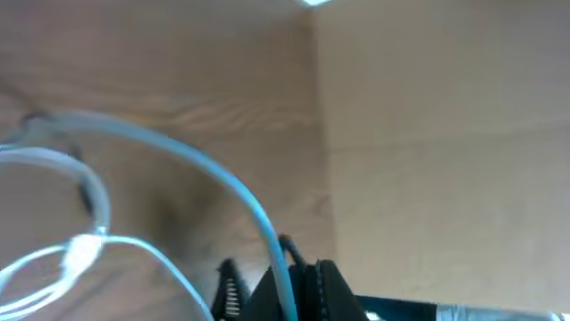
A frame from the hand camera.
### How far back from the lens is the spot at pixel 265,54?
73.7 cm.

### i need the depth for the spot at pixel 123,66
46.1 cm.

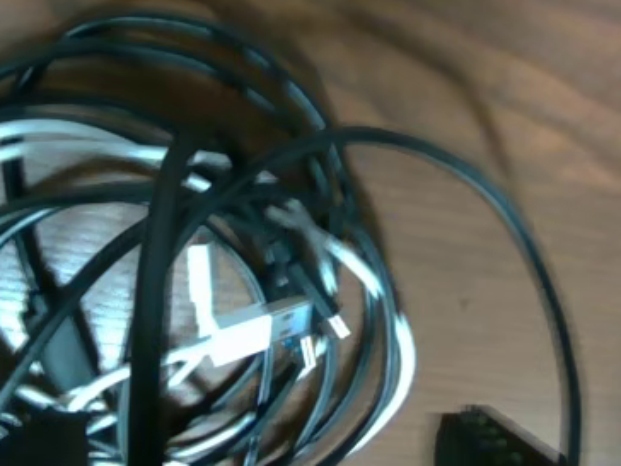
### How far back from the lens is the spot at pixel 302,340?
17.8 cm.

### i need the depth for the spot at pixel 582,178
19.9 cm.

